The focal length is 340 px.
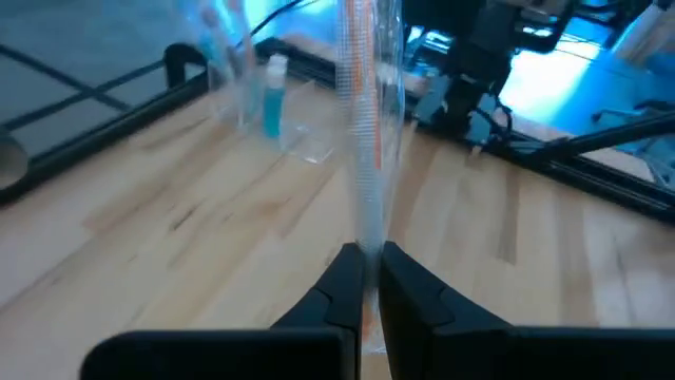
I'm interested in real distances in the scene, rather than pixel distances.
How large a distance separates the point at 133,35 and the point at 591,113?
3.534m

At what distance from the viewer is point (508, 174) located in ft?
1.697

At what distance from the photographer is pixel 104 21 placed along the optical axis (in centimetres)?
241.5

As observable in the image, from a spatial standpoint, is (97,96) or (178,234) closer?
(178,234)

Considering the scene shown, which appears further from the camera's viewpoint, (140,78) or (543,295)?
(140,78)

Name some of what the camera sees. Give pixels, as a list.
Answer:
- slim clear-wrapped toothbrush [368, 137]

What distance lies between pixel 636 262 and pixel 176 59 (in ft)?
2.339

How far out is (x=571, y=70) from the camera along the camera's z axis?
11.205 feet

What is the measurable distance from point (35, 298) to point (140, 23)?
2857 millimetres

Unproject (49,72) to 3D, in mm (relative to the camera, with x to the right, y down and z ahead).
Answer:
(-1613, -670, 1875)

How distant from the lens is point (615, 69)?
344.6 cm

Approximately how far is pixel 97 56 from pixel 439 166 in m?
2.410

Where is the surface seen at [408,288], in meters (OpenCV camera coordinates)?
(0.015, 0.021, 0.073)

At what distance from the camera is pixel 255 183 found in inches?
16.08

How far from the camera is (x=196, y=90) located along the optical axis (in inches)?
20.10

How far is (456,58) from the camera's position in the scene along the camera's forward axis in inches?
19.42

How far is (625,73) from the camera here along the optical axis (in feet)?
11.157

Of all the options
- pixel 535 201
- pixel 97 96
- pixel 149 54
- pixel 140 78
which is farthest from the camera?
pixel 149 54
